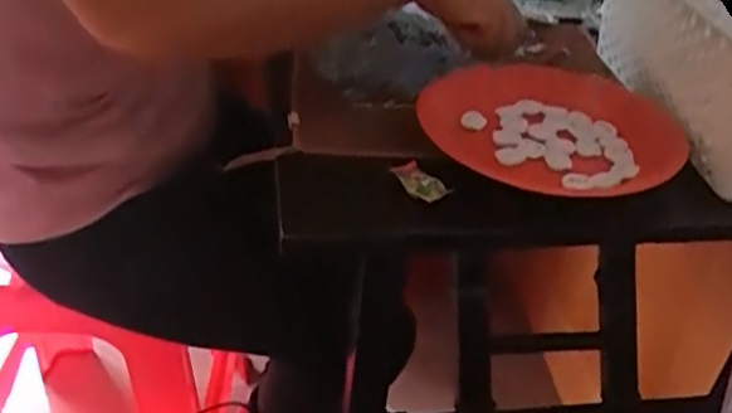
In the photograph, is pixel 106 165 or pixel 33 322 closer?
pixel 106 165

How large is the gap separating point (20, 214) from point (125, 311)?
15.2 cm

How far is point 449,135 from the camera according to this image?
579mm

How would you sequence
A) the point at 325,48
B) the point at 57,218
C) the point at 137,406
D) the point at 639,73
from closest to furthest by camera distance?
the point at 639,73, the point at 325,48, the point at 57,218, the point at 137,406

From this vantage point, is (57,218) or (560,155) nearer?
(560,155)

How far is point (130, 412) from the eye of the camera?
148.9 cm

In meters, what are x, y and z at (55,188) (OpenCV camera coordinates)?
(-0.303, -0.018, 0.734)

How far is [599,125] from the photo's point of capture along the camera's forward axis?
2.003ft

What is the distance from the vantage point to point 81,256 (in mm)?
753

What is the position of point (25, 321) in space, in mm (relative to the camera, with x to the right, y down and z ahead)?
(-390, 132, 861)

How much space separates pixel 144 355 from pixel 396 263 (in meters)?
0.95

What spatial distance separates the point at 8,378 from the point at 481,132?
1071 millimetres

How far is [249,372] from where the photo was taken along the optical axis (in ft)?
4.50

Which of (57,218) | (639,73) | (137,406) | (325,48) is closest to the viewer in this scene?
(639,73)

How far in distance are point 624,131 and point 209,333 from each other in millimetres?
489

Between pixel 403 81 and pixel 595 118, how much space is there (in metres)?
0.16

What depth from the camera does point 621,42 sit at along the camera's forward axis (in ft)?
2.28

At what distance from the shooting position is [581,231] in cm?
55.2

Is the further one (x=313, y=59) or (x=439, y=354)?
(x=439, y=354)

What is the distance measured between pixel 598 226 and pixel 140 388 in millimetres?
1125

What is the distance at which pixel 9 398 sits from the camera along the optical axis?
1.33m

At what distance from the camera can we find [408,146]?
654mm

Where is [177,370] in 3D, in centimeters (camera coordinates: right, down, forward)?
(-35.1, 30.6, 140.2)
